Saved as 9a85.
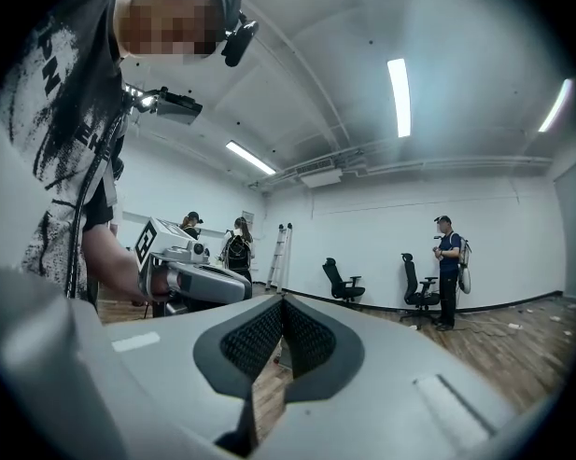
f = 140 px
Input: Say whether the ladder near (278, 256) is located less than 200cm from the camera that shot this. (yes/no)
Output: No.
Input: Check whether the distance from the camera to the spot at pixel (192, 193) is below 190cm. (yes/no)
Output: No.
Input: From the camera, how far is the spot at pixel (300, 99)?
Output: 173cm.
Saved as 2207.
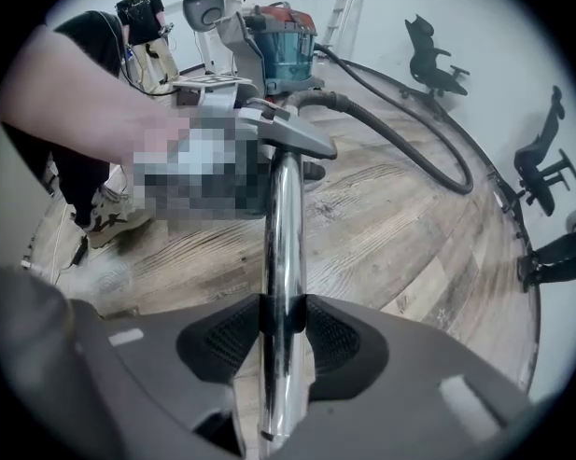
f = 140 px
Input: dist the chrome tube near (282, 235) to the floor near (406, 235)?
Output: 36cm.
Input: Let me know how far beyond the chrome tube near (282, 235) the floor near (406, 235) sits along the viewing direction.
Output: 20cm.
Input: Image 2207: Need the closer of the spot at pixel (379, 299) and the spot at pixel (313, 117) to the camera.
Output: The spot at pixel (379, 299).
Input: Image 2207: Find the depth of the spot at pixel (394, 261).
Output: 28cm.
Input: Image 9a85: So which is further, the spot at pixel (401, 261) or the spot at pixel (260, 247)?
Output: The spot at pixel (260, 247).
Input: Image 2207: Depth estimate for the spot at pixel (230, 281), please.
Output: 25cm.
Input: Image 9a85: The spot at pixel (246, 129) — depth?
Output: 244cm.
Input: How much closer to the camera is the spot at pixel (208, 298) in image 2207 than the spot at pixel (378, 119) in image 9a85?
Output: 174cm.
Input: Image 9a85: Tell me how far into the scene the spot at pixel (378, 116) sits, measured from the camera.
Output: 190cm.
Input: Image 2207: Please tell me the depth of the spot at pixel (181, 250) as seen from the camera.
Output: 26cm.
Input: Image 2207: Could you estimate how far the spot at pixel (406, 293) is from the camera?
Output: 25cm.
